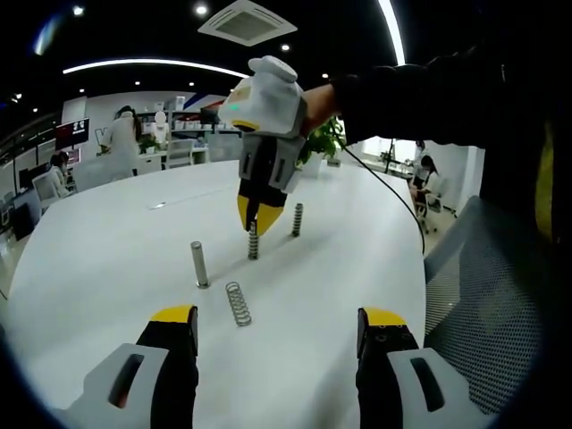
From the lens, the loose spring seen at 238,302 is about 18.6 cm away.
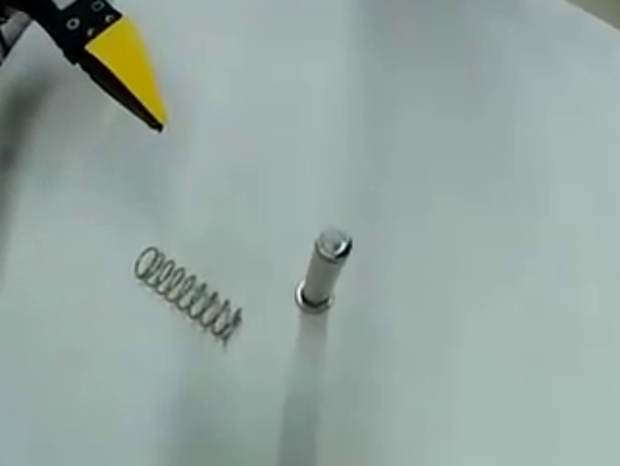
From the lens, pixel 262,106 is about 22.1 cm away.
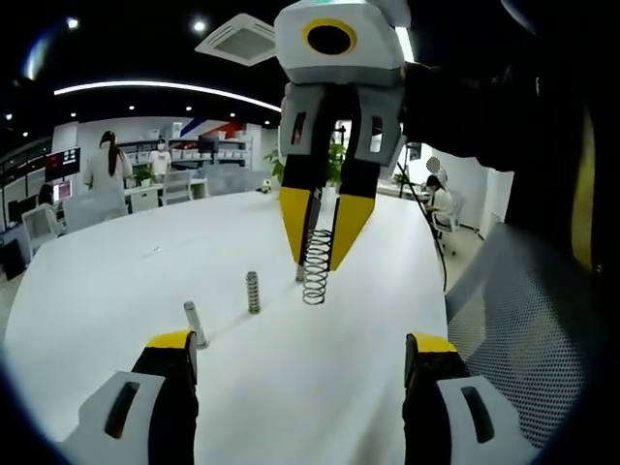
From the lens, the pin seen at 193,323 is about 16.9 cm away.
